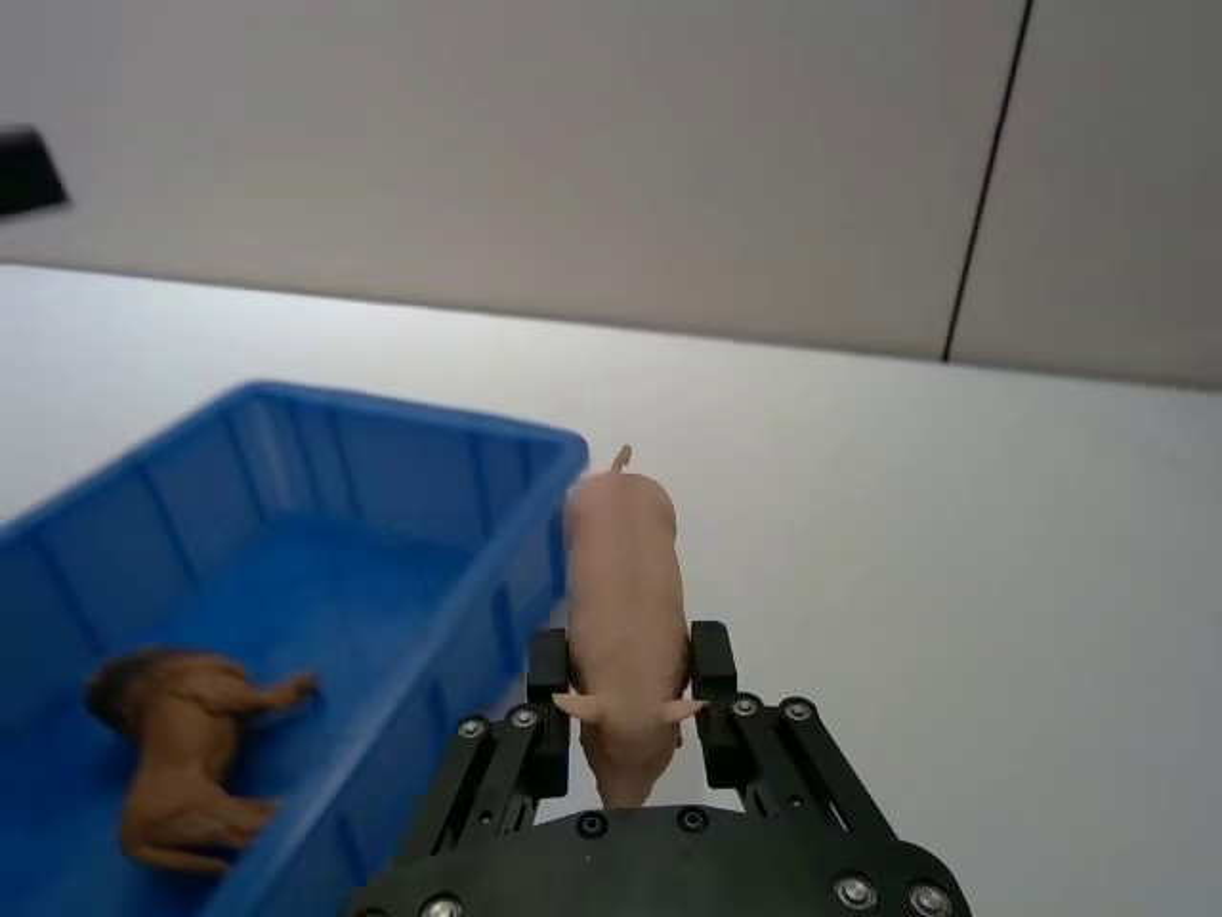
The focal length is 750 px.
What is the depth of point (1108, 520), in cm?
37.4
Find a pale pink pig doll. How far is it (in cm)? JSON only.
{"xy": [627, 572], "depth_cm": 17.1}
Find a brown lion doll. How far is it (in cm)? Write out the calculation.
Pixel: (182, 757)
Endpoints: (158, 868), (209, 654)
Size in the image = √((209 - 158)² + (868 - 654)²) = 220 px
Real size ≈ 6.6 cm
Distance = focal length · real size / size in the image = 750 · 6.6 / 220 = 22.5 cm
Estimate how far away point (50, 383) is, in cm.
51.5
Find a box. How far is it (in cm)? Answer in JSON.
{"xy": [382, 469], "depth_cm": 35.0}
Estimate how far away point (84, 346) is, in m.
0.563
